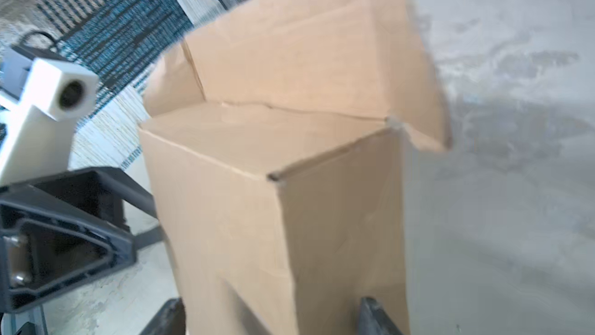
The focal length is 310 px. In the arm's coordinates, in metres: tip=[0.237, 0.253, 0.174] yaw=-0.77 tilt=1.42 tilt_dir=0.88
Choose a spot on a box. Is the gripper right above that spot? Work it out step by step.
Box: at (284, 97)
Going straight down, the gripper lands at: (265, 320)
Error right in the image: about 0.026 m
Error up in the image: about 0.056 m
Image right, in the arm's axes = (cos(yaw), sin(yaw)) = (cos(-0.77), sin(-0.77)) = (0.718, -0.696)
Image up, in the arm's axes = (-sin(yaw), cos(yaw)) = (0.696, 0.718)
Move = error right * image right + error up * image up = 0.026 * (0.718, -0.696) + 0.056 * (0.696, 0.718) = (0.058, 0.022) m
Target = tip + move = (0.237, 0.253) + (0.058, 0.022) = (0.295, 0.275) m
Length of the move = sqrt(0.058^2 + 0.022^2) = 0.062 m
Lined up (within 0.02 m)? 0.062 >= 0.02, so no
